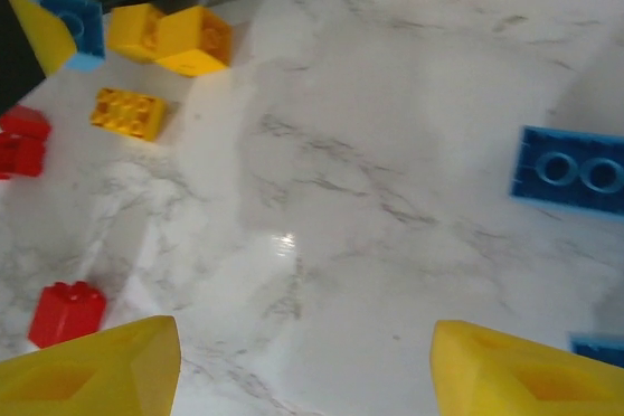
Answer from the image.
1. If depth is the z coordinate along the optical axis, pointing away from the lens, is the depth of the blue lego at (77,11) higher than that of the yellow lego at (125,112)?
no
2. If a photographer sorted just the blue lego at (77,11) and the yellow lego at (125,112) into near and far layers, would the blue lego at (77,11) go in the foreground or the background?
the foreground
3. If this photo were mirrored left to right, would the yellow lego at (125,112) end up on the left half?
no
